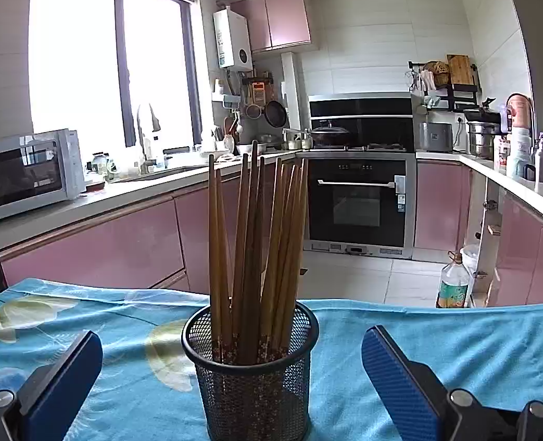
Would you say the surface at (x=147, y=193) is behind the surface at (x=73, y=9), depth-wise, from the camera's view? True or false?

False

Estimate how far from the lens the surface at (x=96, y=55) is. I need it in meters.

1.51

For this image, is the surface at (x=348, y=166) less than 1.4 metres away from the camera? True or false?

False

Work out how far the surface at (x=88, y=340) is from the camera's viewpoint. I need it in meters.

0.09

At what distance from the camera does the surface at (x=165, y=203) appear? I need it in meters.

1.18

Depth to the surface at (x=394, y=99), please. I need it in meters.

2.41

